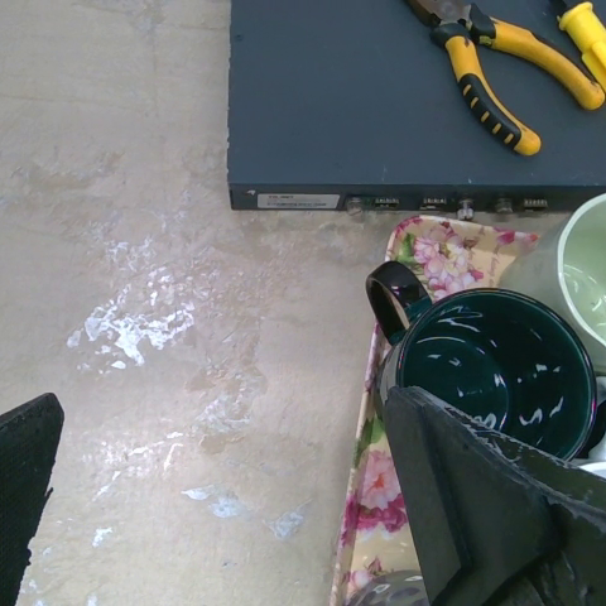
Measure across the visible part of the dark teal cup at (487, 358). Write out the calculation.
Real size ≈ 11.2 cm
Opposite edges: (379, 324), (594, 393)
Apparent size = √((594 - 379)² + (393 - 324)²) = 226 px
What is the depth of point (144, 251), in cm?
34.8
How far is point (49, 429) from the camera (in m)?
0.137
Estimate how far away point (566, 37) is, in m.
0.331
